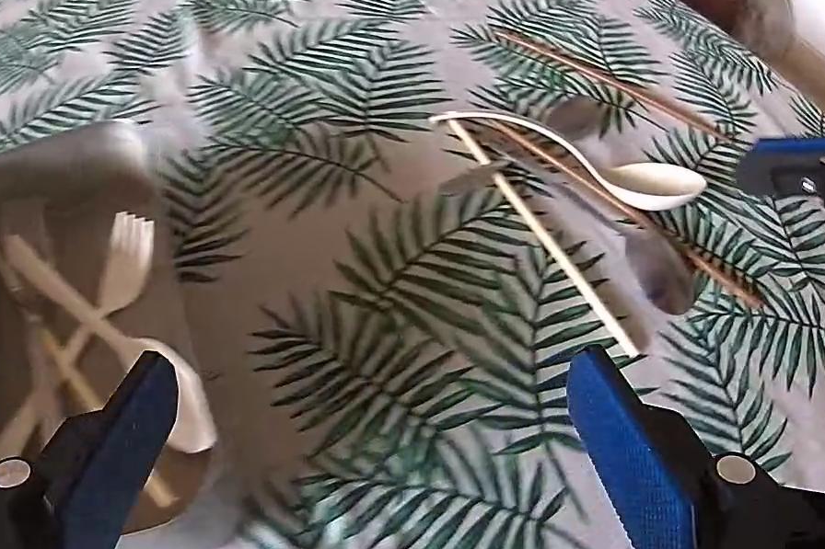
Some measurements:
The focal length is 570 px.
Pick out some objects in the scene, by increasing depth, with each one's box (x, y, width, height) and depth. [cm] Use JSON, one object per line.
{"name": "white plastic spoon", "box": [2, 235, 215, 219], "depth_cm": 23.9}
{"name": "white plastic fork", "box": [63, 212, 92, 151], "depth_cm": 26.1}
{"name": "metal spoon", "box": [437, 143, 261, 173], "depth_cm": 27.2}
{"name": "white plastic spoon", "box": [430, 110, 277, 102], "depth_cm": 31.6}

